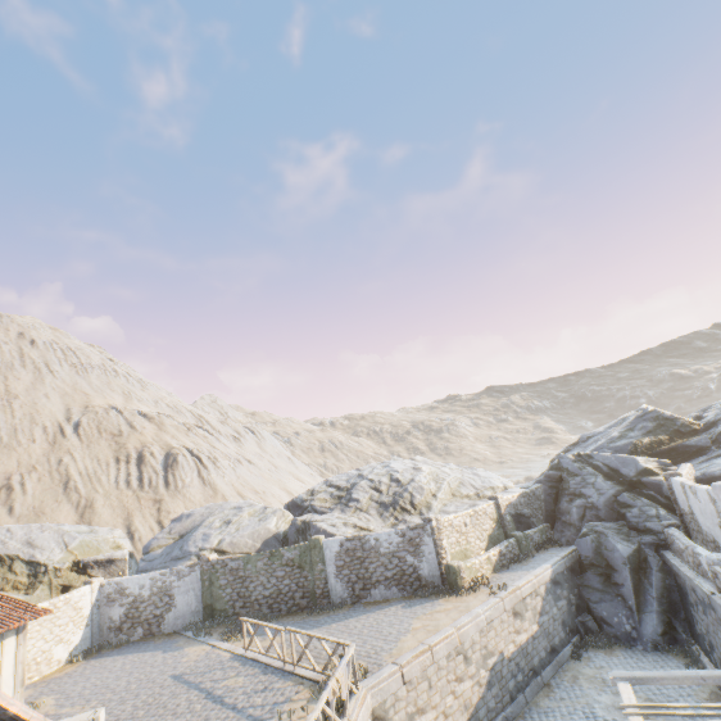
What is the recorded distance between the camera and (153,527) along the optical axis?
4169cm

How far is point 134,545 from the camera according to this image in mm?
39051

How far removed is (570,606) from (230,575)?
1684 centimetres

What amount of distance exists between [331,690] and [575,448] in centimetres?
2927

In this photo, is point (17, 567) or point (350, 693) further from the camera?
point (17, 567)

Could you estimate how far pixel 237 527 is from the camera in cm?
2564

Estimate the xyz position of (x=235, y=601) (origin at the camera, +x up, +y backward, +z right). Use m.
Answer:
(-12.37, -21.44, -6.43)

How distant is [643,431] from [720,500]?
1579cm

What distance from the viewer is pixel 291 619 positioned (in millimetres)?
19702

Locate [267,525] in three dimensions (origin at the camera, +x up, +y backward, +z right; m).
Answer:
(-10.27, -25.84, -5.80)

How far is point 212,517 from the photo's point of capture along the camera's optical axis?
91.1 feet

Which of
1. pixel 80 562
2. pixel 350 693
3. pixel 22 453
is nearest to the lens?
pixel 350 693

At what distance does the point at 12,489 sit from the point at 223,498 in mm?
20737

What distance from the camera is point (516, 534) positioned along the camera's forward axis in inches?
902

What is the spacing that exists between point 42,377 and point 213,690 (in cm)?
6898

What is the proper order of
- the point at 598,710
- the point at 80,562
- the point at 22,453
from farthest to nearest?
the point at 22,453, the point at 80,562, the point at 598,710

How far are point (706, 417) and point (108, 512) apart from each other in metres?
53.4

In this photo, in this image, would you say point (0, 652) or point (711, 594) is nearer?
point (711, 594)

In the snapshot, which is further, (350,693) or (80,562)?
(80,562)

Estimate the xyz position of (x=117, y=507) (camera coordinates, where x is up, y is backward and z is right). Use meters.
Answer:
(-15.47, -43.62, -25.59)

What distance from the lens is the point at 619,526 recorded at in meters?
20.7

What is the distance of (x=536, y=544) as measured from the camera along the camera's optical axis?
23993 millimetres

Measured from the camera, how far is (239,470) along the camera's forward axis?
193 ft
